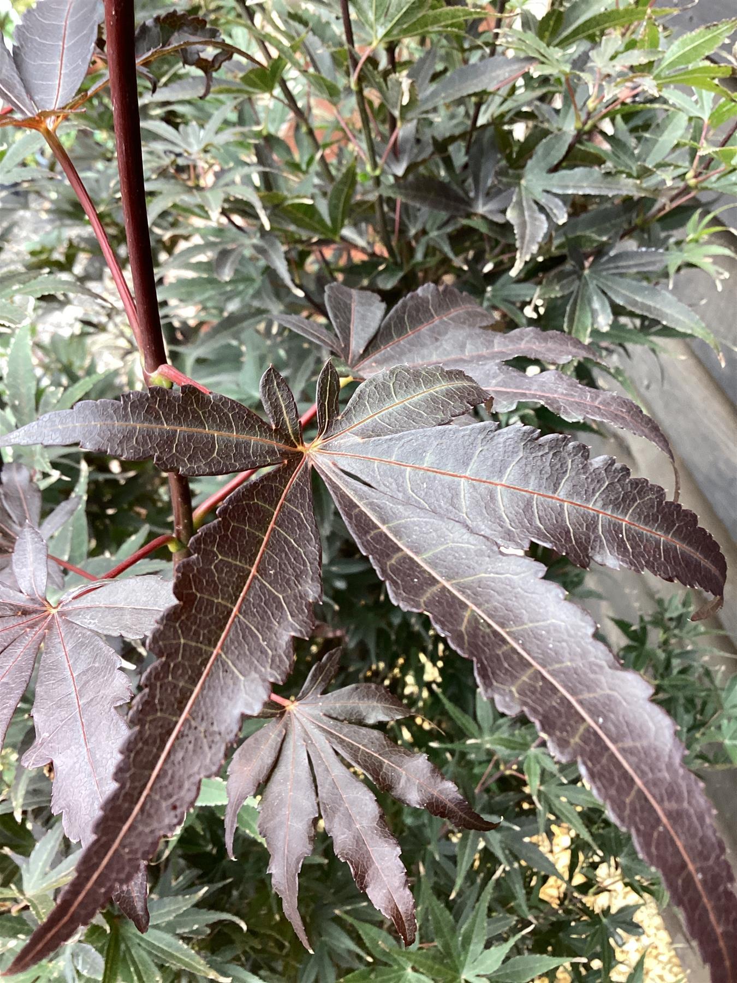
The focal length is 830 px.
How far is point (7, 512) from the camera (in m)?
0.165
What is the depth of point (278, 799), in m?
0.132
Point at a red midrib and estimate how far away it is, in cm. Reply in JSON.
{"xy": [532, 491], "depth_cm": 10.0}
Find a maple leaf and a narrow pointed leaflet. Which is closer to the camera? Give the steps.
Maple leaf: at (469, 351), depth ≈ 13.7 cm
Narrow pointed leaflet: at (202, 680), depth ≈ 8.6 cm
Depths: 8.6 < 13.7
Closer to the camera: narrow pointed leaflet
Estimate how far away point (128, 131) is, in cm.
10.3
